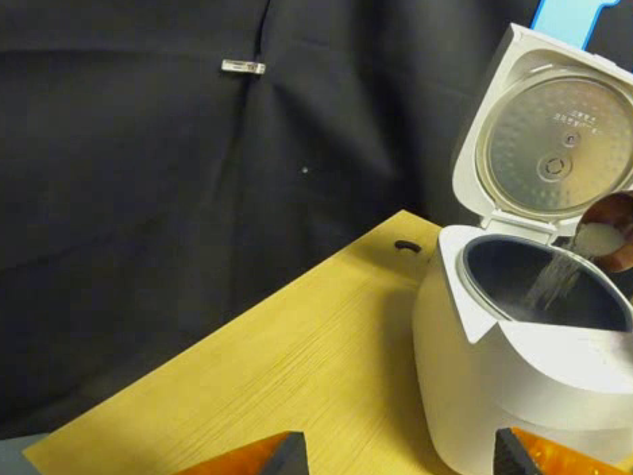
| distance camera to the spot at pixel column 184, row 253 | 94 cm |
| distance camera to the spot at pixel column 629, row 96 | 35 cm |
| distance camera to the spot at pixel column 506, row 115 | 41 cm |
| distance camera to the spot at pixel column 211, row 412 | 36 cm |
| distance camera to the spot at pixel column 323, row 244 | 98 cm |
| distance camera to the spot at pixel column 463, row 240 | 45 cm |
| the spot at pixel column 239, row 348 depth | 44 cm |
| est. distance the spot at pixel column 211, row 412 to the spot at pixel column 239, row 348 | 10 cm |
